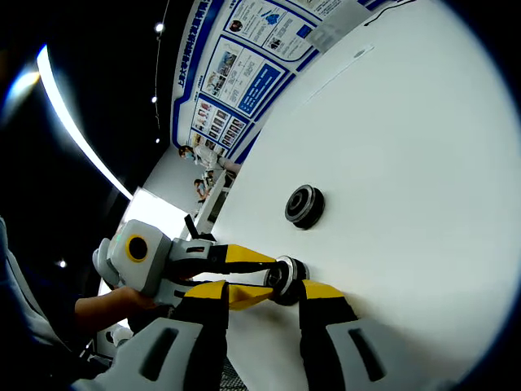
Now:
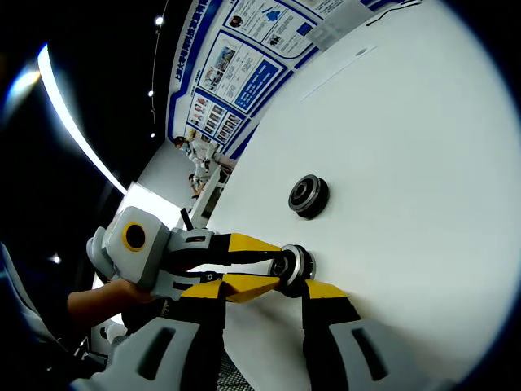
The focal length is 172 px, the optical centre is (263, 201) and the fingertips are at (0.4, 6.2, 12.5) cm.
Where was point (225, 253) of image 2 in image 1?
[222, 264]
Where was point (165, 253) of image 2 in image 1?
[167, 263]
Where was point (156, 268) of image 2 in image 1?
[159, 277]
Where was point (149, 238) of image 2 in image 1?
[151, 249]
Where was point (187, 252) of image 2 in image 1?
[188, 262]
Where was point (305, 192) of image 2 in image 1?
[301, 203]
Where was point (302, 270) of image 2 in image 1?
[296, 279]
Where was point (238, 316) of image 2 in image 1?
[237, 322]
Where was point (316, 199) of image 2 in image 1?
[311, 210]
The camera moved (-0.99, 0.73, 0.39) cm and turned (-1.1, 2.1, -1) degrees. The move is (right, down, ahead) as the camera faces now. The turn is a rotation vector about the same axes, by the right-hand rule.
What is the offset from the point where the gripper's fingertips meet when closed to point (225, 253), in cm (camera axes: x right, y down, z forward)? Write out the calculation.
In image 1: (222, 264)
Lens distortion: small
With the camera's turn undone = (222, 264) rotated by (1.1, -2.1, 1) degrees = (215, 260)
Parallax in x = 215 - 225 = -10 px
Pixels from centre = 215 - 263 = -48 px
Depth = (focal length * move right - pixels from centre * move ahead) / parallax = (172 * (-0.99) - (-48) * 0.39) / (-10) = (-170.28 - (-18.72)) / (-10) = -151.56 / (-10) = 15.2 cm
Right of the camera ≈ -3.6 cm
Down from the camera ≈ 4.8 cm
From the fingertips = (right, down, depth) - fingertips = (-3.6, 4.8, 15.2) - (0.4, 6.2, 12.5) = (-4.0, -1.4, 2.7) cm
Would the fingertips close on that exact spot? no
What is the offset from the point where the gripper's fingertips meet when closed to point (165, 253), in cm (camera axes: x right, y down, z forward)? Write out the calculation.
In image 1: (167, 263)
Lens distortion: too large to triangulate
Depth by eye ≈ 15.4 cm
Right of the camera ≈ -10.3 cm
Down from the camera ≈ 5.4 cm
From the fingertips = (right, down, depth) - fingertips = (-10.3, 5.4, 15.4) - (0.4, 6.2, 12.5) = (-10.7, -0.8, 2.9) cm
Would the fingertips close on that exact spot? no
